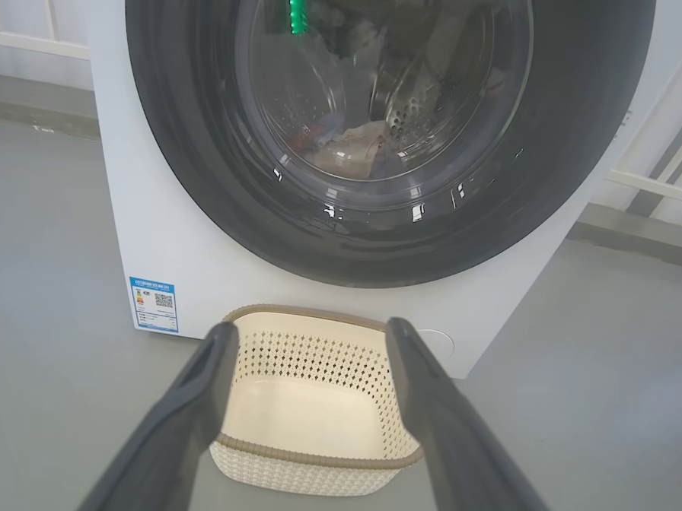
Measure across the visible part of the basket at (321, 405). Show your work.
Physical size ≈ 22.9 cm
Endpoints: (311, 493), (332, 313)
Size in the image = sqrt((332 - 311)^2 + (493 - 313)^2) = 181 px
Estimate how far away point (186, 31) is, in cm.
32.9
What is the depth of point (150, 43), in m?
0.326
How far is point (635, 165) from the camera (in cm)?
129.0
